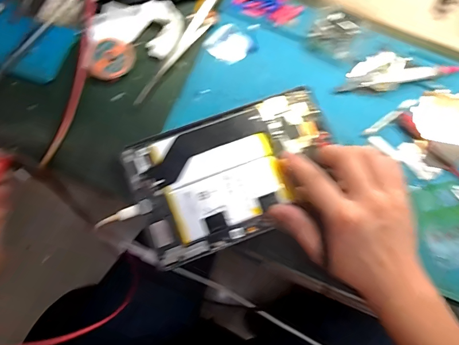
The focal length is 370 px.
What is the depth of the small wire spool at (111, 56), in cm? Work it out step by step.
Edges: (87, 59), (135, 59)
Actual size ≈ 5.2 cm
Apparent size = 135 - 87 = 48 px
Distance = focal length · actual size / apparent size = 370 · 5.2 / 48 = 40.1 cm
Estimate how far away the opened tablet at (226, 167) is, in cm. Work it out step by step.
Edges: (137, 205), (331, 137)
Actual size ≈ 20.3 cm
Apparent size = √((331 - 137)² + (205 - 137)²) = 206 px
Distance = focal length · actual size / apparent size = 370 · 20.3 / 206 = 36.5 cm
